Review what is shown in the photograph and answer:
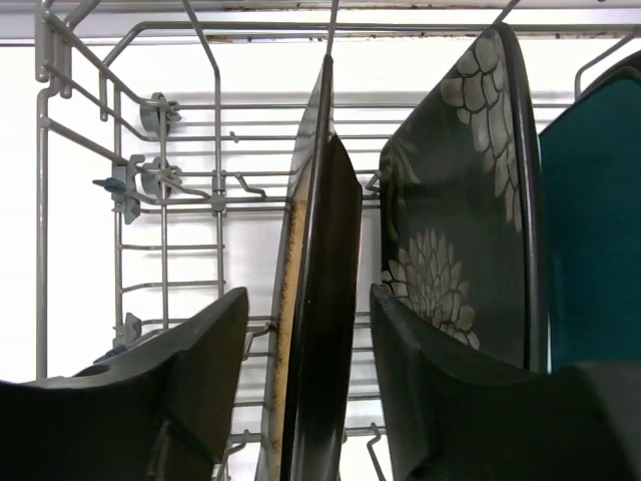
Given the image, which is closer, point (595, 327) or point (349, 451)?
point (595, 327)

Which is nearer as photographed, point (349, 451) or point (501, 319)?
point (501, 319)

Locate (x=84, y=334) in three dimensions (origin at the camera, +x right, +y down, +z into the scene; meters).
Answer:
(-0.203, 0.077, 0.334)

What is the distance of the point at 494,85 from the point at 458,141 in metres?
0.037

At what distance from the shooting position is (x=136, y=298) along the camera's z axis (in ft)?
1.110

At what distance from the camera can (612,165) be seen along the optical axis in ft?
0.698

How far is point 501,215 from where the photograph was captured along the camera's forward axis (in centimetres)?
14.3

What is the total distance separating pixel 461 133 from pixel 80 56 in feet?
1.097

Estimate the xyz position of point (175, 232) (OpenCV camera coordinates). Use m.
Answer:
(-0.127, -0.009, 0.342)

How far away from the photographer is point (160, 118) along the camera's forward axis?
1.030 feet

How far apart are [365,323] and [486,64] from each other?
0.230m

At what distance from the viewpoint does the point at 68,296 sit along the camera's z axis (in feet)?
1.095

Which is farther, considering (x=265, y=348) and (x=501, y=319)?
(x=265, y=348)

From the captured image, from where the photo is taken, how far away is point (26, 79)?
13.13 inches

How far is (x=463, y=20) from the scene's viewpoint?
1.190ft

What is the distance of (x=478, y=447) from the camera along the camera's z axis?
0.050 meters

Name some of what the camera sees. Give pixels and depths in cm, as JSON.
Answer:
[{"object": "flower plate", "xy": [441, 230], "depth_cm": 21.1}, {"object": "teal plate", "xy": [591, 221], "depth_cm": 23.9}]

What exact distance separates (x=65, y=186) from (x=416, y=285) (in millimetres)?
301
